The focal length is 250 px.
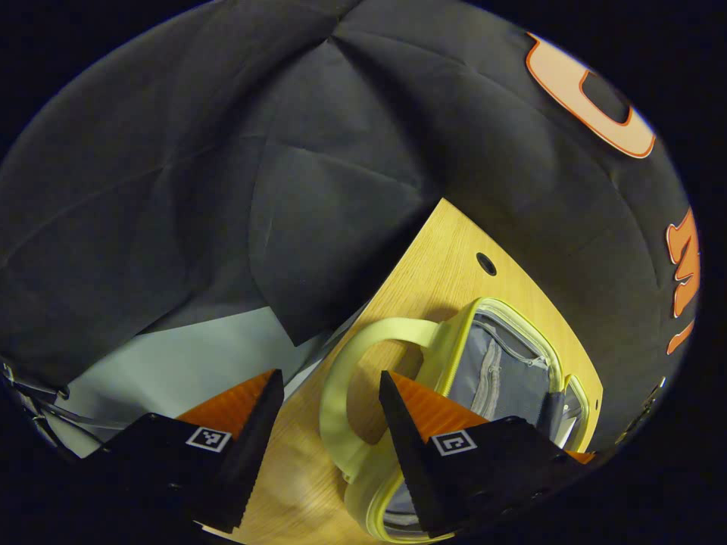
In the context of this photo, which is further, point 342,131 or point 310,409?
point 342,131

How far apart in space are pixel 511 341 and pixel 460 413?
0.222 meters

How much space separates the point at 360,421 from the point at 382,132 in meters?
0.552

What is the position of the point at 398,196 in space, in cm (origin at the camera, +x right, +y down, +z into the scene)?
(8.7, -20.4, 54.5)

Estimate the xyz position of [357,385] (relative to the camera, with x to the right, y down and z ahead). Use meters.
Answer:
(-0.002, 0.101, 0.173)

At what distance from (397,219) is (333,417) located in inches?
20.59

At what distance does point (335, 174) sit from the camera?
1.655 feet

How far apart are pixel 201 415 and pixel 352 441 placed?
0.105m

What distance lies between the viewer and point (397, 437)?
0.087m

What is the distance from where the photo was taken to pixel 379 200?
550mm

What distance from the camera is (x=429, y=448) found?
6.3 centimetres

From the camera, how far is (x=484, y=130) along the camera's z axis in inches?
13.81

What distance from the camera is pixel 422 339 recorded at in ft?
0.674

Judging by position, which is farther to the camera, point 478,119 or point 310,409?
point 478,119

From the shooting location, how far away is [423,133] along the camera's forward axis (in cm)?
41.9

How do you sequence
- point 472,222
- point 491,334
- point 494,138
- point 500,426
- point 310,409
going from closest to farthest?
point 500,426, point 310,409, point 491,334, point 494,138, point 472,222

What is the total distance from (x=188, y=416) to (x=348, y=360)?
11.7 centimetres

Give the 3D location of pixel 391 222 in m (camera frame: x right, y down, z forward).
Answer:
(0.071, -0.140, 0.580)

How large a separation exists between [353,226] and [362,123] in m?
0.279

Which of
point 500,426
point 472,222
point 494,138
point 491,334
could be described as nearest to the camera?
point 500,426

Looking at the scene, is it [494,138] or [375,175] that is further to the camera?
[375,175]

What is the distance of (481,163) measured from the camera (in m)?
0.408

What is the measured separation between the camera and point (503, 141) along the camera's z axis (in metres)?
0.347
